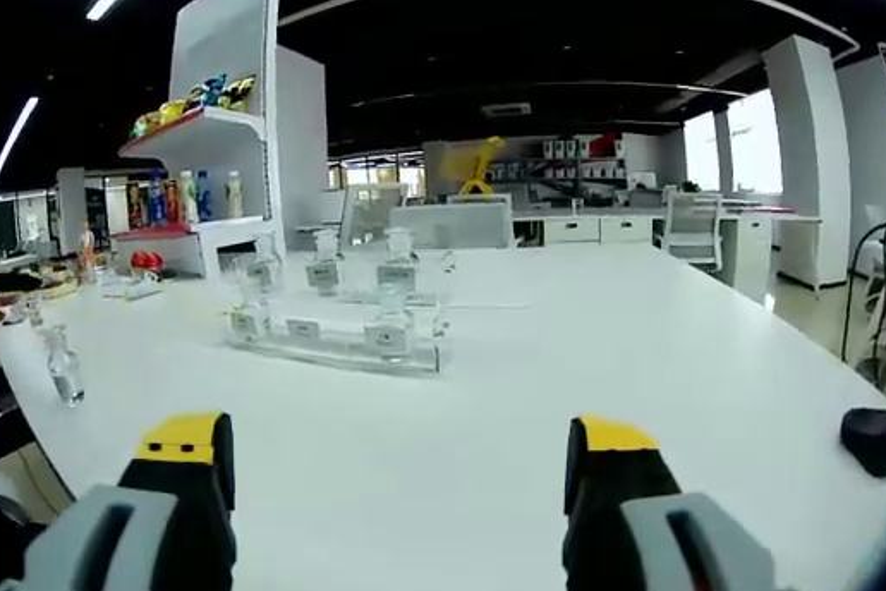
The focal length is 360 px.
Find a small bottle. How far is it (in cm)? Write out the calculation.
Pixel: (323, 272)
Edges: (322, 229), (322, 294)
Size in pixels = 294 - 229 = 65 px
Physical size: about 9.0 cm
Depth = focal length * physical size / size in pixels = 360 * 9.0 / 65 = 49.8 cm
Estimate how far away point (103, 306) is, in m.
0.70
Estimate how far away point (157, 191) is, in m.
1.10
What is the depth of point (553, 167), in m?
5.56
